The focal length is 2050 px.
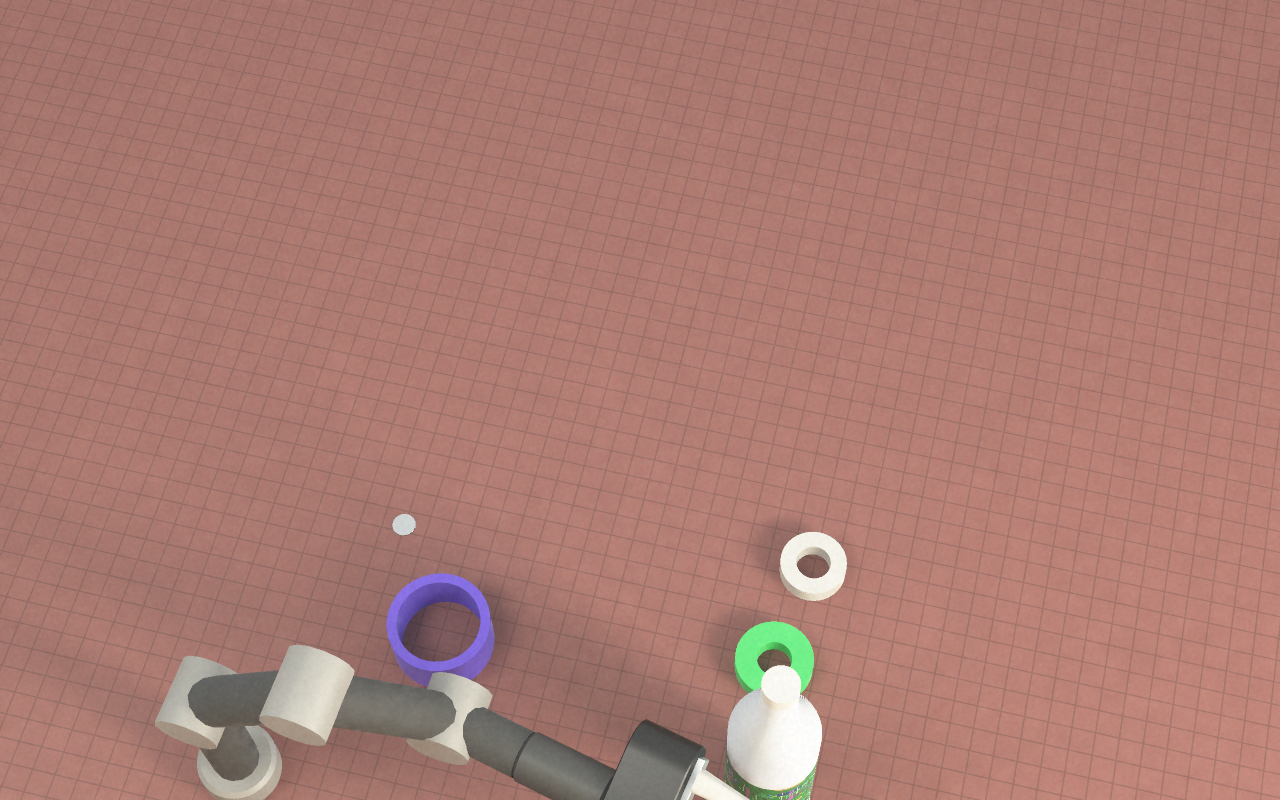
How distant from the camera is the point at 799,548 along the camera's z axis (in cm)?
190.3

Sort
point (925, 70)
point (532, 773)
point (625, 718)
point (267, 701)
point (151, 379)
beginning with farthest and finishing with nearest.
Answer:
point (925, 70), point (151, 379), point (625, 718), point (532, 773), point (267, 701)

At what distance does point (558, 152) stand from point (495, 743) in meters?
0.72

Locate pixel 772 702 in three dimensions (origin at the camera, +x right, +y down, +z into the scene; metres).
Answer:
(0.100, 0.228, 1.545)

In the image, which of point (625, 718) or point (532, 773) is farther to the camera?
point (625, 718)

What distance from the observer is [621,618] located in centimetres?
189.4

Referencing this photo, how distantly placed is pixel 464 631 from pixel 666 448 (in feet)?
0.87

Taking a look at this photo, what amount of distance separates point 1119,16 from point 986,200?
0.923 feet

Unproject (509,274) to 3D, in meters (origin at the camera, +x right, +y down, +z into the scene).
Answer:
(-0.131, -0.126, 2.064)

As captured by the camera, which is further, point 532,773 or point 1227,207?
point 1227,207

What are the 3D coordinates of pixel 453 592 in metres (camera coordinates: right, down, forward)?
(-0.171, 0.177, 1.880)

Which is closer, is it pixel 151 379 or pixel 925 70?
pixel 151 379

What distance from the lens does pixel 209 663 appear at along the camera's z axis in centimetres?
165.5

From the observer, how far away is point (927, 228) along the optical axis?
2080 mm

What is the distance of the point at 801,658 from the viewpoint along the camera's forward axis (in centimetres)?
185.4

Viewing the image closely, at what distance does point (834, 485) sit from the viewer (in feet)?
6.40

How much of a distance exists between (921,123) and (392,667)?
79.0 cm

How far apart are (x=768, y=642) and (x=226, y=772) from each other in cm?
49.3

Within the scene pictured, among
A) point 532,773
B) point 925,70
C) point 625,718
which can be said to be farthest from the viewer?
point 925,70

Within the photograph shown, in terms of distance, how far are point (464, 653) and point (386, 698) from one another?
250mm

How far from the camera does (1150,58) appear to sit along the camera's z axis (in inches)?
85.47

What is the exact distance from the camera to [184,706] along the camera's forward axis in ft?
5.38

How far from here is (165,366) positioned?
2.02 m
